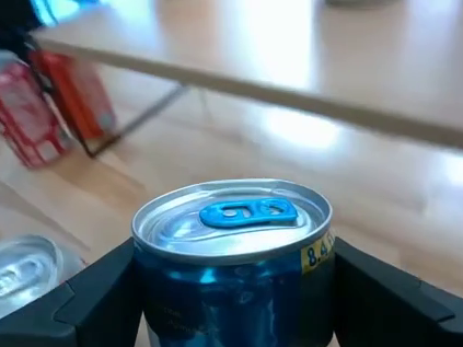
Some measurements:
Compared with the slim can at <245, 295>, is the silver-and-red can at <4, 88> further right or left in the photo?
Left
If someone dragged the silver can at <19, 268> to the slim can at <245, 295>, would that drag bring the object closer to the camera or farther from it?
Closer
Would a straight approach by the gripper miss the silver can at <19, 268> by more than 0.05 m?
Yes
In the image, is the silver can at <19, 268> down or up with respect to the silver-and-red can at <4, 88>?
Down
